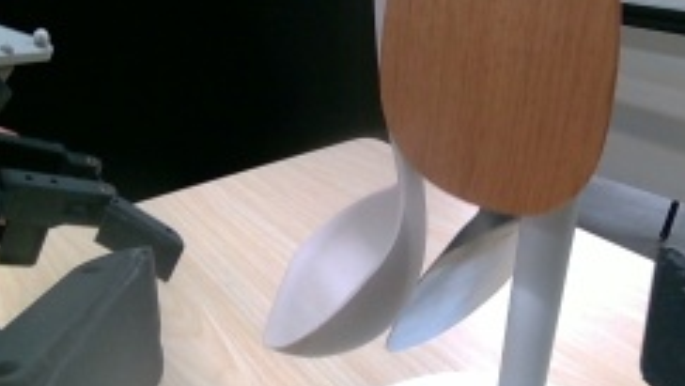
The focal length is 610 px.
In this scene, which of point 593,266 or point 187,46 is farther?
point 187,46

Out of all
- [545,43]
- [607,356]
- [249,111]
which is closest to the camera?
[545,43]

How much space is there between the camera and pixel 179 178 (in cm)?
152.1

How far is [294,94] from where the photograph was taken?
1644 mm

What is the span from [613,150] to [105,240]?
1483mm

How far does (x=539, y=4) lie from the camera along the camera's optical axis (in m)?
0.14

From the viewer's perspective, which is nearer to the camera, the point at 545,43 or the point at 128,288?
the point at 128,288

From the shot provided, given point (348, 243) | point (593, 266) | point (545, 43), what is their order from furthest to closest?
1. point (593, 266)
2. point (348, 243)
3. point (545, 43)

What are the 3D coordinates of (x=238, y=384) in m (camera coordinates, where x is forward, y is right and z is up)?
(0.380, -0.066, -0.122)

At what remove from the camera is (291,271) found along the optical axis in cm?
25.9

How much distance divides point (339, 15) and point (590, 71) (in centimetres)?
151.7

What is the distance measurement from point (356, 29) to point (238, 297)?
1.20 m

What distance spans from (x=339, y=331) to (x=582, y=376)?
0.25m

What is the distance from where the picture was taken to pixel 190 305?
459 millimetres

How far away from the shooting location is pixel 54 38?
1.23 metres

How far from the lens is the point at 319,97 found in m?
1.70

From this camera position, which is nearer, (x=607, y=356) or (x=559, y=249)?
(x=559, y=249)

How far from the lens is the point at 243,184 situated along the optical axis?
65.2cm

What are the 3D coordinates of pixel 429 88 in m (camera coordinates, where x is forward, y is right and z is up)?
(0.176, 0.025, 0.029)

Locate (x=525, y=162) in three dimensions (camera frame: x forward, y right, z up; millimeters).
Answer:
(156, 47, 8)

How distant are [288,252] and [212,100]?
1047 millimetres

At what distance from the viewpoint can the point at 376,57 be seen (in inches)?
60.19

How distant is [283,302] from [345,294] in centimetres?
2.5
